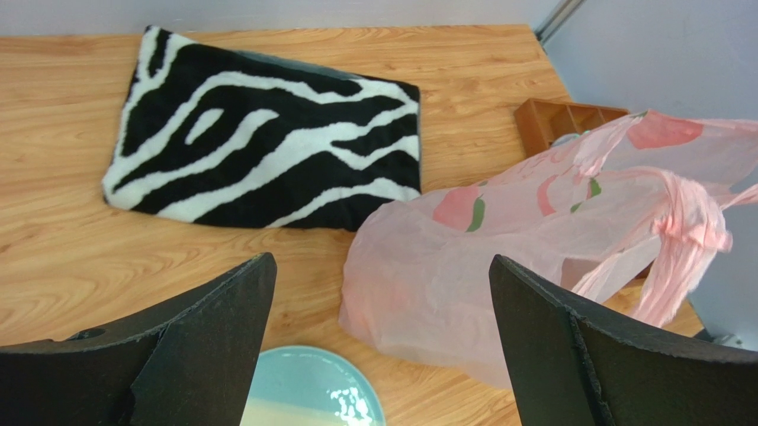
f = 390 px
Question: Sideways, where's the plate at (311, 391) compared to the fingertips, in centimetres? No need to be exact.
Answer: 8 cm left.

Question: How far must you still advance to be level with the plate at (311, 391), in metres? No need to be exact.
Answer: 0.04 m.

